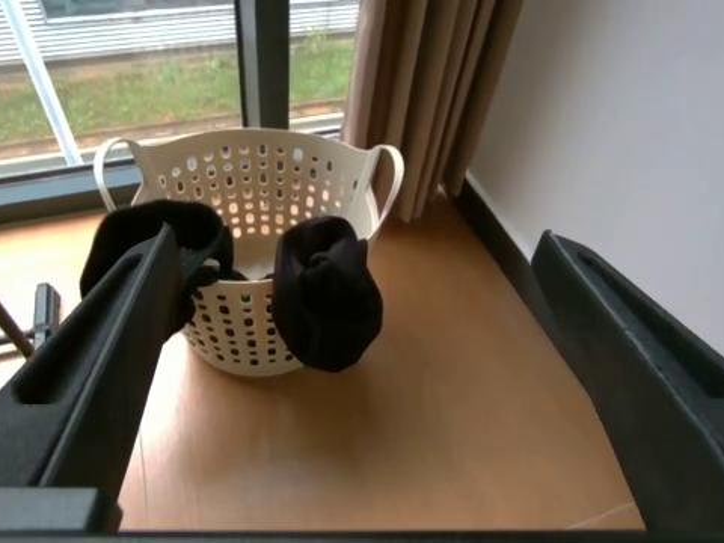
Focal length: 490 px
Question: How far is the surface at 501,254 located from the surface at 8,113? Give it in m.
Answer: The distance from the surface at 501,254 to the surface at 8,113 is 1.127 metres.

Question: Now find how far the surface at 44,249 is from the surface at 210,433. Give it in m.
Answer: Measured point to point, the surface at 210,433 and the surface at 44,249 are 0.567 metres apart.

Question: Guess how far the surface at 8,113 is from the lens. Give it in m.
Answer: The camera sees the surface at 8,113 at a depth of 0.981 metres.

Question: Could you tell me how far apart the surface at 263,125 and the surface at 668,144 really are? Give it in m.
Answer: The distance separating the surface at 263,125 and the surface at 668,144 is roughly 0.746 metres.

Question: how far away is the surface at 210,433 from the camera in this shot
Give it in m.
Answer: By my estimate, the surface at 210,433 is 0.796 metres from the camera.

Question: Which one is more in the foreground, the surface at 303,368 or the surface at 263,125?
Answer: Of the surface at 303,368 and the surface at 263,125, the camera is closer to the surface at 303,368.

